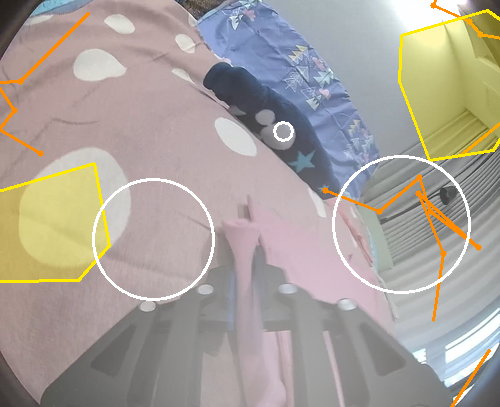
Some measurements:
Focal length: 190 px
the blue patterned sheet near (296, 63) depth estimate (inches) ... 30.2
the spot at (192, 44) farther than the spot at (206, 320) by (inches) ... 11.2
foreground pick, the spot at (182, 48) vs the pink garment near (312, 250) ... pink garment near (312, 250)
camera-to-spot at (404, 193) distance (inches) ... 48.1
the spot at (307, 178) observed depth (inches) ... 15.4
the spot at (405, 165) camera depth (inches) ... 51.7
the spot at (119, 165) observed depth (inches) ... 3.7
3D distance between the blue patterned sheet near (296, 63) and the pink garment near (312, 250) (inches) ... 37.9
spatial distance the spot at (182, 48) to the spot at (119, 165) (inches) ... 15.8
